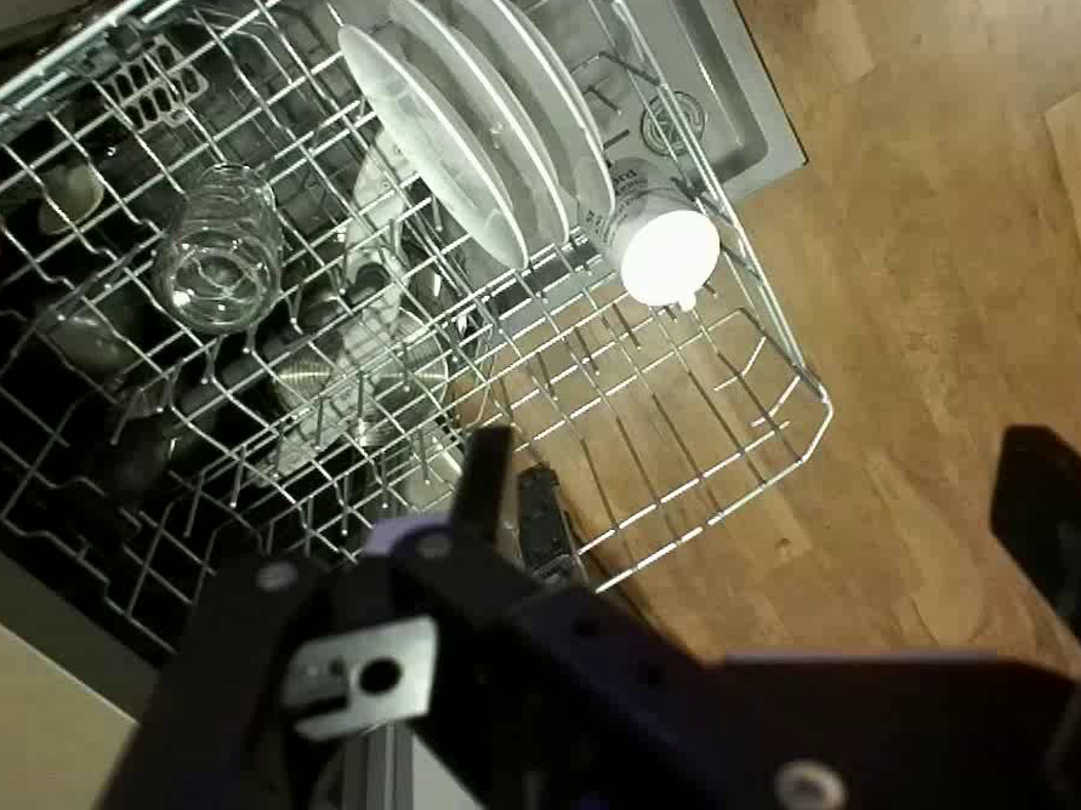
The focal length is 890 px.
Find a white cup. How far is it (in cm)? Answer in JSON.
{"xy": [656, 238], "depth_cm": 65.3}
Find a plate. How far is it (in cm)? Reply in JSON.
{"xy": [441, 53], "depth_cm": 55.6}
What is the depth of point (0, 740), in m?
0.484
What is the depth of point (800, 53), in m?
1.324
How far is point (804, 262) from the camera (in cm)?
146.3
